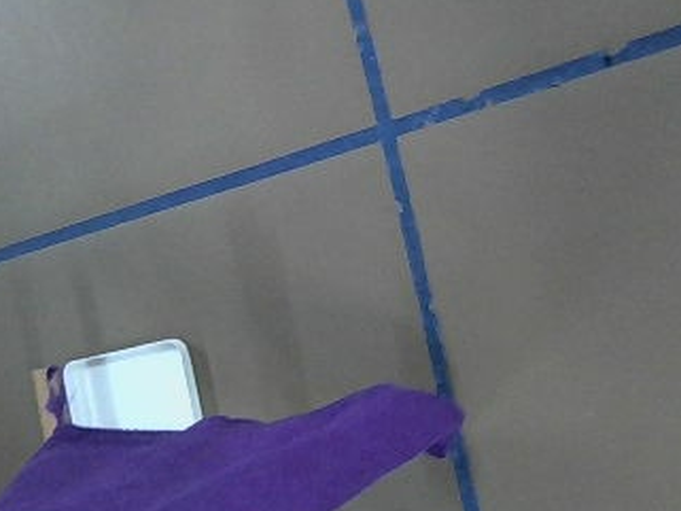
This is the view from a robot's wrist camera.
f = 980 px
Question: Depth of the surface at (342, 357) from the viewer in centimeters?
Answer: The depth is 58.9 cm.

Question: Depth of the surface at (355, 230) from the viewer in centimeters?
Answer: The depth is 58.0 cm.

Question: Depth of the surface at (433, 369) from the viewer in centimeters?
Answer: The depth is 56.1 cm.

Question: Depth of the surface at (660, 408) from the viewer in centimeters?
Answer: The depth is 50.2 cm.

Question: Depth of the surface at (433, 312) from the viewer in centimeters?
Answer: The depth is 55.8 cm.

